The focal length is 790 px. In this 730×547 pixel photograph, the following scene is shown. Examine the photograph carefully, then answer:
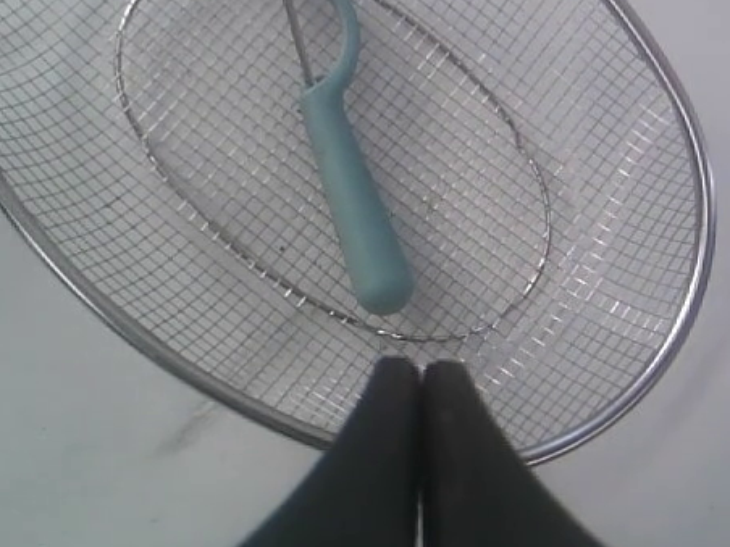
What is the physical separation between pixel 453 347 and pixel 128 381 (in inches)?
5.21

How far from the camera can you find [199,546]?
1.081ft

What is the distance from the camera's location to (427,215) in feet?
1.107

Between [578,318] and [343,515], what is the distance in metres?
0.269

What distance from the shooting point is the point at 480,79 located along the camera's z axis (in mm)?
341

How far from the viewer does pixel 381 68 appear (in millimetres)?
343

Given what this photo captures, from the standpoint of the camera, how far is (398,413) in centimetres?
10.0

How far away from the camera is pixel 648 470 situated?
12.90 inches

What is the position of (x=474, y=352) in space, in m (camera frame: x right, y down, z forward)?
(0.045, 0.033, 0.332)

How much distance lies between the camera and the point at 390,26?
0.344m

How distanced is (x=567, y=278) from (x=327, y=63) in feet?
0.457

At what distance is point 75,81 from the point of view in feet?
1.129

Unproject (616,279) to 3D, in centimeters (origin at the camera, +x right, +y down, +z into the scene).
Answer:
(10.7, 0.3, 33.4)

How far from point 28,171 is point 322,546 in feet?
1.008

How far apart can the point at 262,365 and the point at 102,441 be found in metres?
0.069

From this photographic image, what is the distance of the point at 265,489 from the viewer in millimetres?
331

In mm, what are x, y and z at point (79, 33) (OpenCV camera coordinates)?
(-121, -103, 345)

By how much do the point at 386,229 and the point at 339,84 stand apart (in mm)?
70
